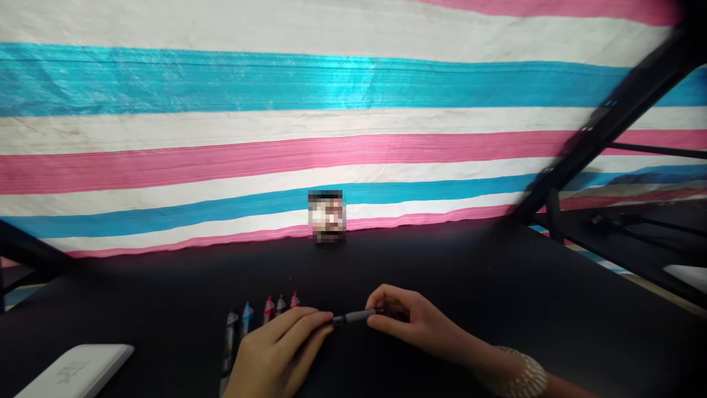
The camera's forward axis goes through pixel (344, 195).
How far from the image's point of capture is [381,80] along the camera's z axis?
25.1 cm

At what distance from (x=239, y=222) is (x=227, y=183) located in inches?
5.03

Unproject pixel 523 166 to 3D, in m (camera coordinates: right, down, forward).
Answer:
(0.430, -0.091, 0.408)

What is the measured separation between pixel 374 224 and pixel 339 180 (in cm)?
18.9

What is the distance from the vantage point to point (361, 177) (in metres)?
0.370

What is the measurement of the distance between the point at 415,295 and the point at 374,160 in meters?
0.296

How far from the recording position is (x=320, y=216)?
0.413 meters

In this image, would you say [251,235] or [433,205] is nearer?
[251,235]

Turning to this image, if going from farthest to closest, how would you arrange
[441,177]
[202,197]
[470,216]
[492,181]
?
[470,216], [492,181], [441,177], [202,197]

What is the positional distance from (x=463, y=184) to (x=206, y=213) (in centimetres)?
58.0

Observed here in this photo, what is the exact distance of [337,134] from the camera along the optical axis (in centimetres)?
29.9

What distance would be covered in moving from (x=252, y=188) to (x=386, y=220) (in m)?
0.333

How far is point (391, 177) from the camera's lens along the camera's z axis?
0.370 m

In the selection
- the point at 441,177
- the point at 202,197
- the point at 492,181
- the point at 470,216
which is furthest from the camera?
the point at 470,216

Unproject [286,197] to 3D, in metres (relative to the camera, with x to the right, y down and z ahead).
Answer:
(-0.124, 0.006, 0.365)

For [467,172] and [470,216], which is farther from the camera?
[470,216]

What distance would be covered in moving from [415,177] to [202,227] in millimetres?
480

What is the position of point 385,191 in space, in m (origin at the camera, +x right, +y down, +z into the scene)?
(0.097, -0.012, 0.398)

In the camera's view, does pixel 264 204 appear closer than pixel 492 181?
Yes

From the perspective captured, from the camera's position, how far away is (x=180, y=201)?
304 millimetres

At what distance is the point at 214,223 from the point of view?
14.39 inches

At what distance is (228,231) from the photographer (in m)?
0.384

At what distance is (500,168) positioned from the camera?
1.301 ft
